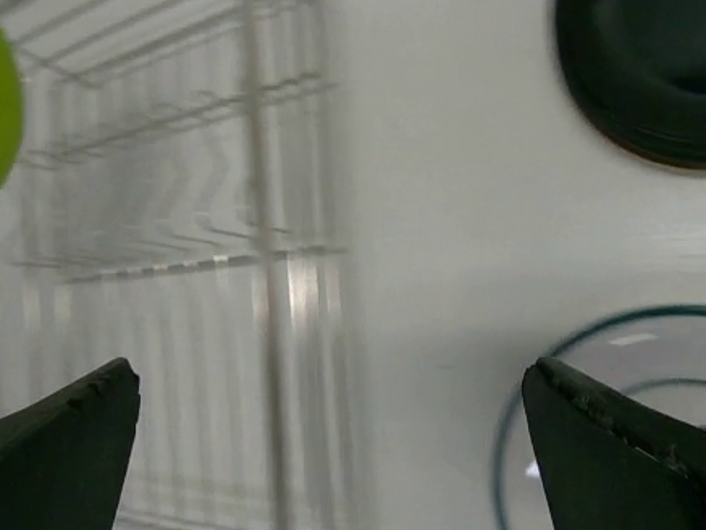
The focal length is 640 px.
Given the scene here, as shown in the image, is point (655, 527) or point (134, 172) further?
point (134, 172)

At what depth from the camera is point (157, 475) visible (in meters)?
0.476

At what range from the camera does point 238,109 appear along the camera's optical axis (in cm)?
43.7

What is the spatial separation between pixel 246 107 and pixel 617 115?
243mm

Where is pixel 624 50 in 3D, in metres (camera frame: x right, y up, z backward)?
(0.125, 0.099, -0.295)

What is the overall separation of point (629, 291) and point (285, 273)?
208 mm

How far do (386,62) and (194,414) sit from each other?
0.911 feet

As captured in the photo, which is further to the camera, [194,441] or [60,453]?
[194,441]

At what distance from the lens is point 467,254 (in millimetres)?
351

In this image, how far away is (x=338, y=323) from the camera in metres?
0.394

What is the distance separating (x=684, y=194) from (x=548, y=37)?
105 mm

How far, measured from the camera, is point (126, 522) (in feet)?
1.622

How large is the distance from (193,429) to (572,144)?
0.320 m

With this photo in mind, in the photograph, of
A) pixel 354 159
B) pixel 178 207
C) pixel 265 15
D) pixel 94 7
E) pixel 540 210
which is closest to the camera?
pixel 540 210

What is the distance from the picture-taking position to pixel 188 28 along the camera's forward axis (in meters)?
0.462

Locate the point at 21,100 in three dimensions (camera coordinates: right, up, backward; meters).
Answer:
(-0.179, 0.089, -0.335)

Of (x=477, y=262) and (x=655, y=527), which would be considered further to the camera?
(x=477, y=262)

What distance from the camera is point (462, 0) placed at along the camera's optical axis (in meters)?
0.354

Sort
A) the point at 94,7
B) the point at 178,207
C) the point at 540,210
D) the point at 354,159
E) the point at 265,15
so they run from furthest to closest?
the point at 94,7, the point at 178,207, the point at 265,15, the point at 354,159, the point at 540,210

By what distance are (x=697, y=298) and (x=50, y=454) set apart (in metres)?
0.282

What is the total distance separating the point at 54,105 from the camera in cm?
55.3

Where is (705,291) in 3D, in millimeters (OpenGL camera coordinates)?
(160, -12, -290)

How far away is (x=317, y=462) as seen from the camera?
0.401 meters
